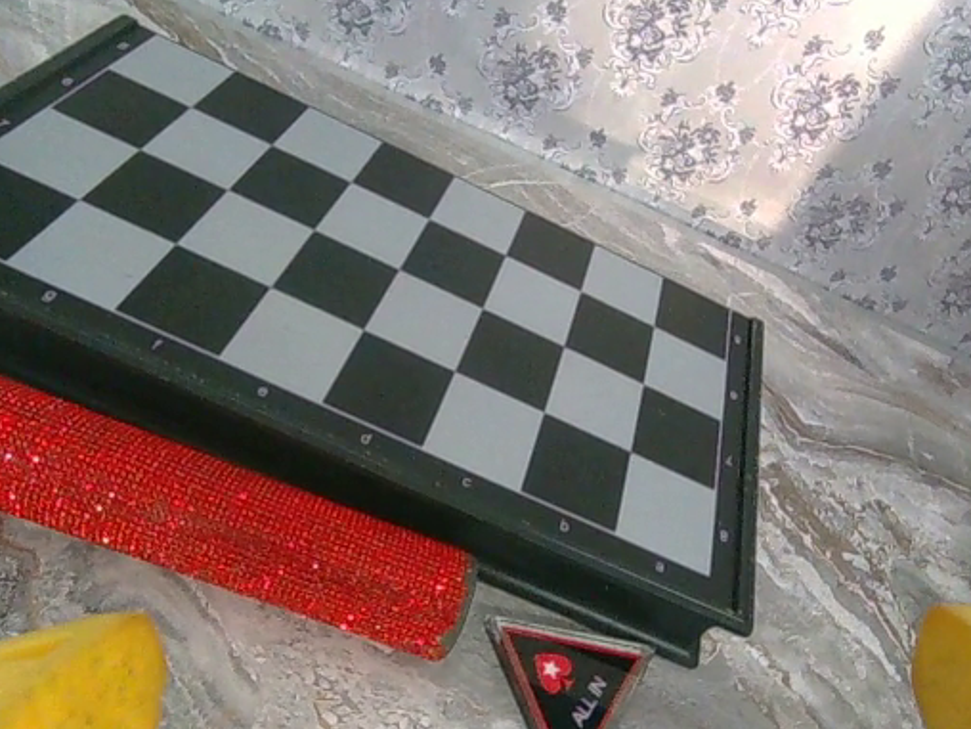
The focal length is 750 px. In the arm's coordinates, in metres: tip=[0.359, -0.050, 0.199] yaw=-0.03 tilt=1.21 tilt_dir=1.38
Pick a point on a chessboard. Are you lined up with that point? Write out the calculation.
Chessboard: pixel (381, 312)
Going straight down, the gripper lands: below the image
Error right in the image ≈ -0.011 m
Error up in the image ≈ 0.186 m
Image right, in the arm's axes = (cos(yaw), sin(yaw)) = (cos(-0.03), sin(-0.03)) = (1.000, -0.030)
Image up, in the arm's axes = (-sin(yaw), cos(yaw)) = (0.030, 1.000)
Move = error right × image right + error up × image up = -0.011 × (1.000, -0.030) + 0.186 × (0.030, 1.000) = (-0.005, 0.186) m
Goal = tip + move = (0.359, -0.050) + (-0.005, 0.186) = (0.354, 0.136) m
Length of the move = √((-0.005)² + 0.186²) = 0.186 m
Lined up (within 0.02 m)? 0.186 ≥ 0.02, so no
